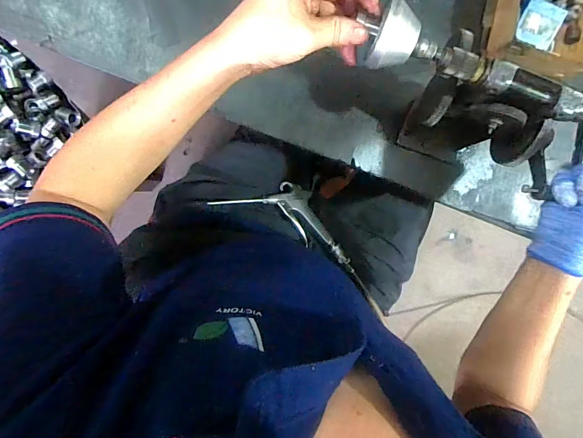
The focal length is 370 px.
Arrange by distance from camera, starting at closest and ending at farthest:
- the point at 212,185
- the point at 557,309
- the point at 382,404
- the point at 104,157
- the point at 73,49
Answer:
the point at 382,404 < the point at 104,157 < the point at 557,309 < the point at 73,49 < the point at 212,185

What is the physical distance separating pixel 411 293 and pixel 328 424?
1.01 meters

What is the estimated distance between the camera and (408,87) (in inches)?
18.01

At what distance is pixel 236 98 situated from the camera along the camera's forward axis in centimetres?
44.8

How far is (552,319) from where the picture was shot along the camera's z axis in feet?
1.27

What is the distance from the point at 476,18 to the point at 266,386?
0.51 metres

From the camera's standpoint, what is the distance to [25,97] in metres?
0.45

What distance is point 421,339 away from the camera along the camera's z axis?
1.15 m

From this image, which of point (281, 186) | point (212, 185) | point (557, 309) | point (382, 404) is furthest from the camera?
point (281, 186)

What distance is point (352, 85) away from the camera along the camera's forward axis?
458mm

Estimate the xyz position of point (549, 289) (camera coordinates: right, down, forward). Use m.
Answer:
(0.265, 0.072, 0.382)

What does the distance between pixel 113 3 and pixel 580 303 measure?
5.113ft

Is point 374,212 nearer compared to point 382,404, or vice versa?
point 382,404

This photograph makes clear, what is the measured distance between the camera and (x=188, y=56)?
290 millimetres

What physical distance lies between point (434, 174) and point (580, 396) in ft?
4.37

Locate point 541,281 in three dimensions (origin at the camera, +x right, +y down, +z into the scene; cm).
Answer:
(26.1, 6.5, 38.7)

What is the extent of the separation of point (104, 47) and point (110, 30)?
0.068ft

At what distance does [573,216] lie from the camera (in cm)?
35.9

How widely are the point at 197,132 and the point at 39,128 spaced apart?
23.52 inches

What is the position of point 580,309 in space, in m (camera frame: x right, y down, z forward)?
(0.994, 0.310, 1.276)

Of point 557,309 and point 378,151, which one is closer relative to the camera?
point 557,309

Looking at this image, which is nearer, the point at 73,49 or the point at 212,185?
the point at 73,49

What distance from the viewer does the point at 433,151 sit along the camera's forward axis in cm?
47.4
